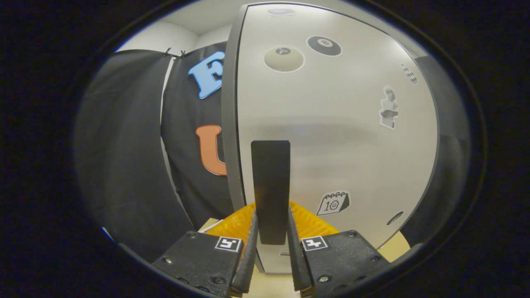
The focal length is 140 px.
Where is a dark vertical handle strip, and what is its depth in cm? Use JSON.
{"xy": [271, 151], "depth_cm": 10.5}
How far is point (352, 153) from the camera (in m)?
0.13
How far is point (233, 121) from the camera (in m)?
0.14
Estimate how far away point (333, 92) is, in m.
0.12
